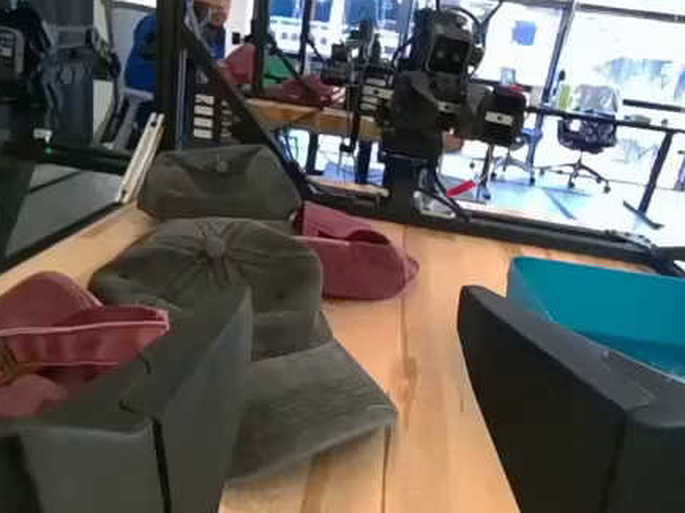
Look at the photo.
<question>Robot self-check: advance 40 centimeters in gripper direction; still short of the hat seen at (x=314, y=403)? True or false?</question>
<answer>false</answer>
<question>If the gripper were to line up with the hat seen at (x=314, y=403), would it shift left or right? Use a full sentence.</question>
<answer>Relative to the end effector, the hat seen at (x=314, y=403) falls on the left.</answer>
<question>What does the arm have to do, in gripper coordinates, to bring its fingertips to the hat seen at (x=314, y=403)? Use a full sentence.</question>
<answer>The hand-frame displacement from the fingertips to the hat seen at (x=314, y=403) is 1.4 centimeters left, 15.5 centimeters down and 16.3 centimeters forward.</answer>
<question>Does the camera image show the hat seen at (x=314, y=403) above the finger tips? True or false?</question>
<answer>False.</answer>
